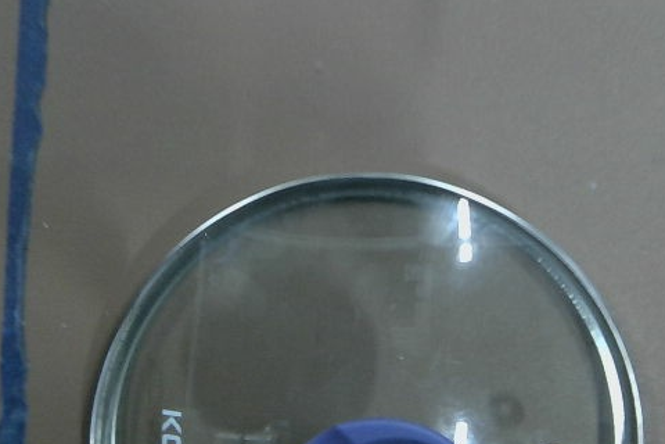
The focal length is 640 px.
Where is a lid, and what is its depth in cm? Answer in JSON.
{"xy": [367, 307], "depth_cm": 21.0}
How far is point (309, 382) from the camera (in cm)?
20.9
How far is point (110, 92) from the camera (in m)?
0.207
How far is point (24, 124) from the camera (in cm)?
20.7
